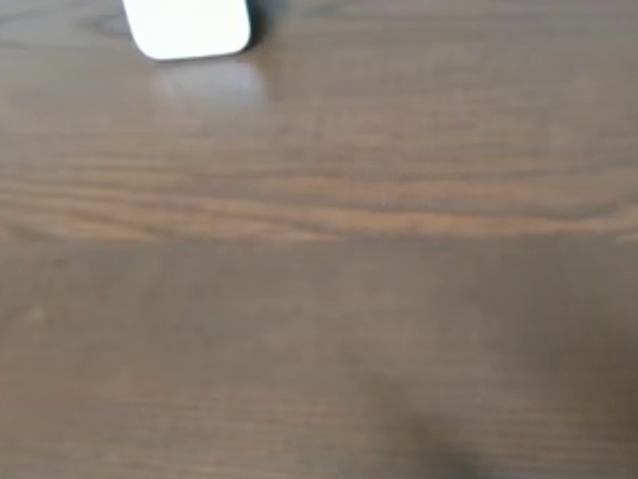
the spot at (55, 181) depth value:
45.3 cm
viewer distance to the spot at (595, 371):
30.3 cm
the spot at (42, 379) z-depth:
34.7 cm
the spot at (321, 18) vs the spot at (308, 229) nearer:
the spot at (308, 229)
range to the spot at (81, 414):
32.9 cm
